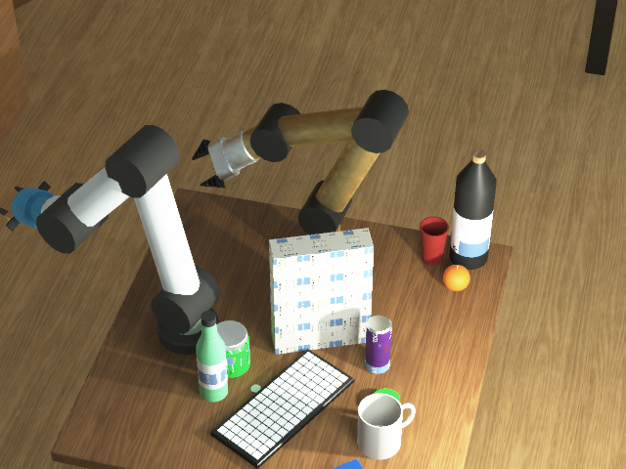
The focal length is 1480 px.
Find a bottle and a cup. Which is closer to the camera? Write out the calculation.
Bottle: pixel (211, 361), depth ≈ 299.7 cm
Cup: pixel (432, 239), depth ≈ 330.6 cm
Comparison: 299.7 < 330.6
Answer: bottle
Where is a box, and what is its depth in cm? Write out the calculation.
Pixel: (320, 289)
Edges: (271, 297), (371, 285)
Size in pixels = sqrt((371 - 271)^2 + (297 - 285)^2) = 101 px
Real size ≈ 21.0 cm
Distance from the camera = focal length * real size / size in pixels = 1480 * 21.0 / 101 = 307.7 cm
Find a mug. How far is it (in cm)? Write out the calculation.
Pixel: (380, 425)
Edges: (367, 456), (392, 397)
Size in pixels = sqrt((392 - 367)^2 + (456 - 397)^2) = 64 px
Real size ≈ 12.9 cm
Distance from the camera = focal length * real size / size in pixels = 1480 * 12.9 / 64 = 298.3 cm
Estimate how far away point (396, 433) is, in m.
2.943
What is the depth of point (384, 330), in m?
3.052
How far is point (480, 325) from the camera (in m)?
3.242
